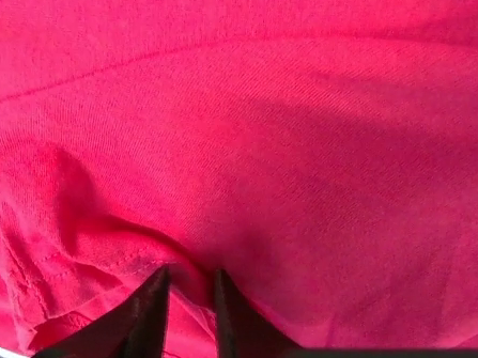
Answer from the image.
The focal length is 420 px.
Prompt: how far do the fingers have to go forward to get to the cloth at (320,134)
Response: 0.9 cm.

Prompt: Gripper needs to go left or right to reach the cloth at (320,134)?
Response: Right.

